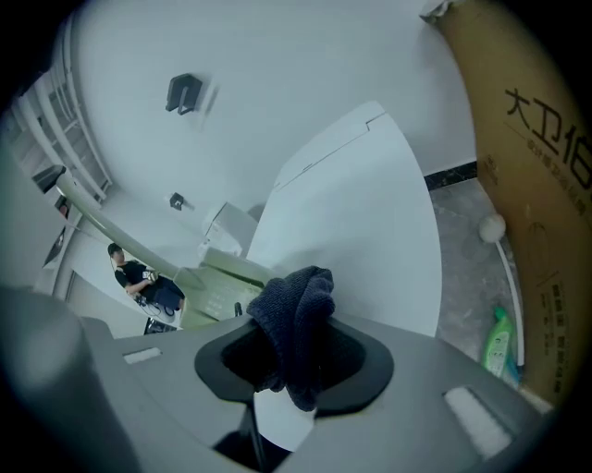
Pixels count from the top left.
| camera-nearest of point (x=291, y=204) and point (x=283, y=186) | point (x=291, y=204) |
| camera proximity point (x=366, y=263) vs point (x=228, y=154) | point (x=366, y=263) |
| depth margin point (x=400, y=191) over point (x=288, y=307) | 3 centimeters |
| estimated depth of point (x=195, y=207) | 129 centimeters |
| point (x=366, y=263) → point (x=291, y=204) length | 22 centimeters |
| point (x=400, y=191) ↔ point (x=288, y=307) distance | 15 centimeters |
